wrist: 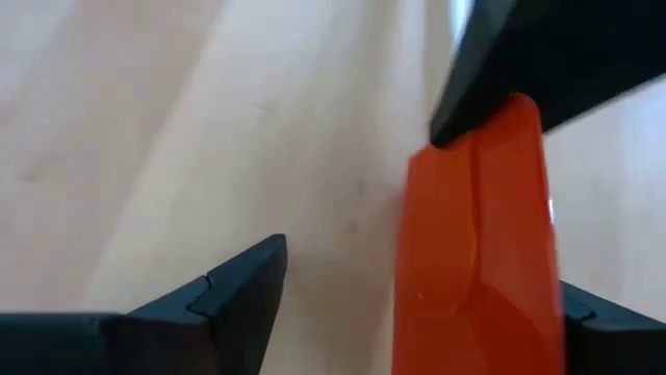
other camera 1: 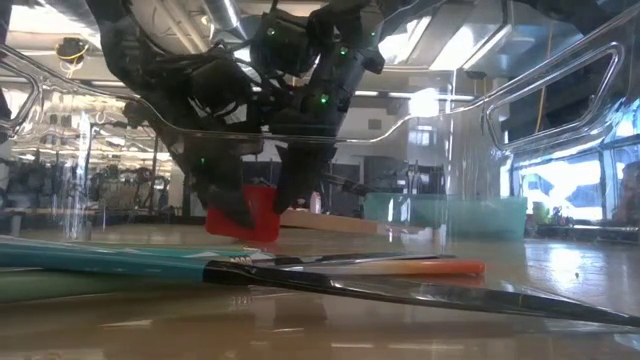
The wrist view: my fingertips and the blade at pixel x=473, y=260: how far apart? 42 mm
